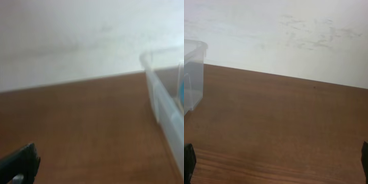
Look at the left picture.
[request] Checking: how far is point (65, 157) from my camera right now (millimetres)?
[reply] 339 millimetres
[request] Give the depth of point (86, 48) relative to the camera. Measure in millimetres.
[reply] 597 millimetres
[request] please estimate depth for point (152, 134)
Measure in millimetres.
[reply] 329 millimetres
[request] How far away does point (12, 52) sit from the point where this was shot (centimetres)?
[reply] 64.7 centimetres
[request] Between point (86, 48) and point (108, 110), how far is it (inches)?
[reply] 10.4 inches
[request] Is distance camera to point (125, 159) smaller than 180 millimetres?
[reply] No
